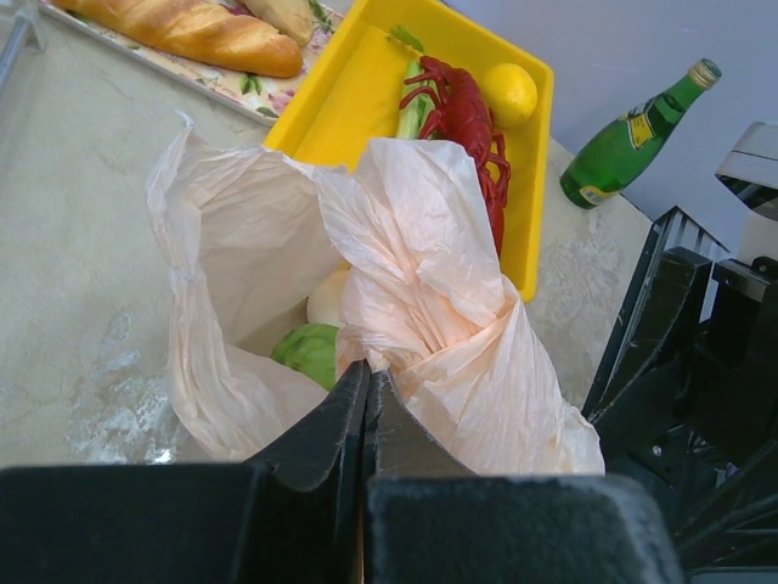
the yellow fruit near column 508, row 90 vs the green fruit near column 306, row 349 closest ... green fruit
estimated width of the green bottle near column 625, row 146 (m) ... 0.052
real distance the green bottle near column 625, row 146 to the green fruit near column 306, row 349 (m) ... 0.425
